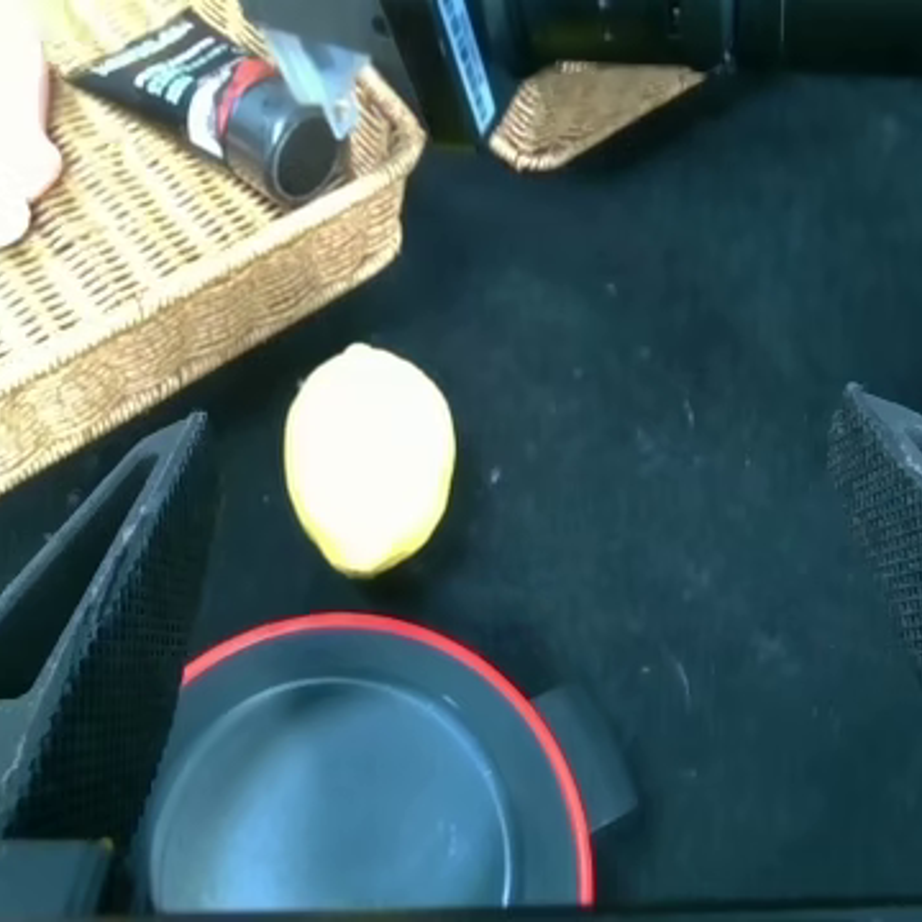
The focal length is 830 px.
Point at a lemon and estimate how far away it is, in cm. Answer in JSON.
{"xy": [367, 418], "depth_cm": 29.8}
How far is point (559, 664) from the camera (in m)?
0.326
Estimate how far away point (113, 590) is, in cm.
8.5
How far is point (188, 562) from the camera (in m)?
0.105
